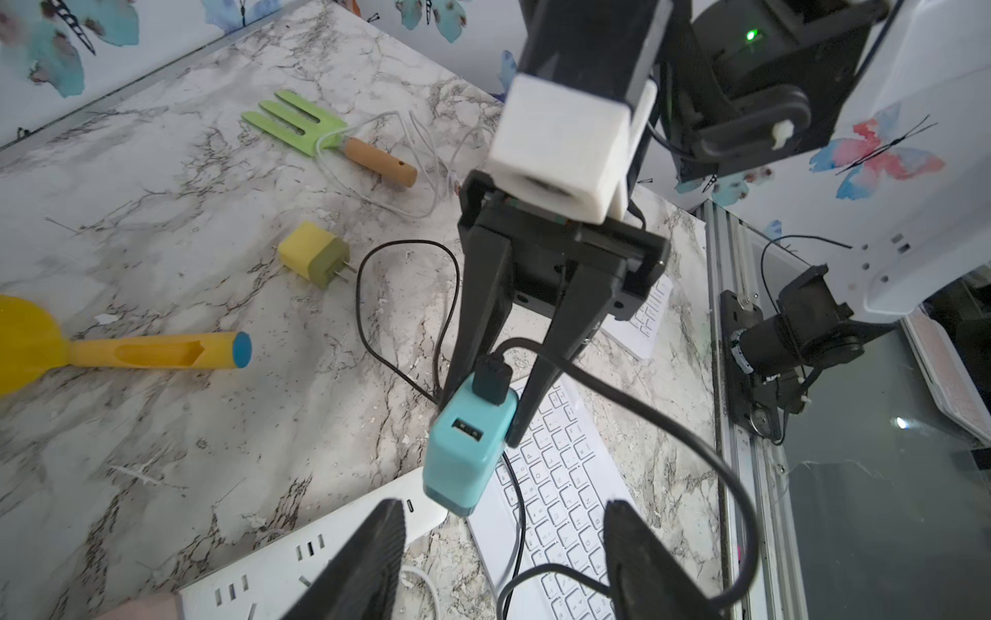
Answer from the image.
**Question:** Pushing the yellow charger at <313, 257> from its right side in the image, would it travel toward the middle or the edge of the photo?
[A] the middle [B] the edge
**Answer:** B

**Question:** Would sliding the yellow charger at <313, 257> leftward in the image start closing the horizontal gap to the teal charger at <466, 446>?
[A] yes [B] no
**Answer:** B

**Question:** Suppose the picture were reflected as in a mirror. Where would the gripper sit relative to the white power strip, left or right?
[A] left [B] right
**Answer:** A

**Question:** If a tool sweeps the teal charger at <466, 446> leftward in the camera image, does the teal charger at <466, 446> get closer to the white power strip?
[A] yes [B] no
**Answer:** A

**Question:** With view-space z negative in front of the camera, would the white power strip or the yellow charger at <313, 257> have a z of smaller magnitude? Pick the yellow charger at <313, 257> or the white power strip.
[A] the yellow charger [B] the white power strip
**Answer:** B

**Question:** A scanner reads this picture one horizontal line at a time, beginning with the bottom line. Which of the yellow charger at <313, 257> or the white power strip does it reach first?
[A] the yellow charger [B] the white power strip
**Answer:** B

